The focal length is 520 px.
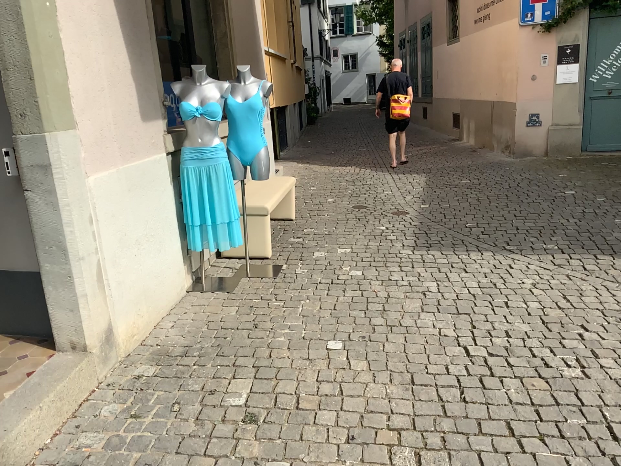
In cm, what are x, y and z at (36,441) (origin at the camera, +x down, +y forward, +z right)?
(83, 207, -108)

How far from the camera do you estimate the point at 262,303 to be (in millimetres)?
3498

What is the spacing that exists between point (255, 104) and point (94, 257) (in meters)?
1.70

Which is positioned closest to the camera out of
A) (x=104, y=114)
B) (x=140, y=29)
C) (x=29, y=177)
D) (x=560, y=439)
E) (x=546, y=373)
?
(x=560, y=439)

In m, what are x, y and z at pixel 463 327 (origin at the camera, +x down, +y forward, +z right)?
(0.56, 3.08, 0.94)

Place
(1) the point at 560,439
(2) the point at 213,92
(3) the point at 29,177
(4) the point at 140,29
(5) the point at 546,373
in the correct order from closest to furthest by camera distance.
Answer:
(1) the point at 560,439, (3) the point at 29,177, (5) the point at 546,373, (4) the point at 140,29, (2) the point at 213,92

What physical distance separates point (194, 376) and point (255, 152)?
179 cm

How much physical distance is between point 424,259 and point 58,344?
2.82 metres

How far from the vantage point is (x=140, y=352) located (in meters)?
2.91

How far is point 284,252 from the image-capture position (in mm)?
4605

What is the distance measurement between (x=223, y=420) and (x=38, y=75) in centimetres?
175

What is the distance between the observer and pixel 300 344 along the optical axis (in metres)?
2.92

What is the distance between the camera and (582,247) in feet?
14.9

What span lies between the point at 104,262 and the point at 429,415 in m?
1.78

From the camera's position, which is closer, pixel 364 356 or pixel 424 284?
pixel 364 356

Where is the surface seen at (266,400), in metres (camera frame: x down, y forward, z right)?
(0.78, 2.41, -0.18)

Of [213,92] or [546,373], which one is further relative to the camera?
[213,92]

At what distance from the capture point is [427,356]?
2.76 m

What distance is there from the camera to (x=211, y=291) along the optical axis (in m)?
3.73

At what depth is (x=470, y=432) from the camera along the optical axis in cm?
217

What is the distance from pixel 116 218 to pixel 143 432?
1.17 m

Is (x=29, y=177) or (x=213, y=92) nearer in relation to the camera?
(x=29, y=177)

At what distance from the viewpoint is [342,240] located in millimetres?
4871
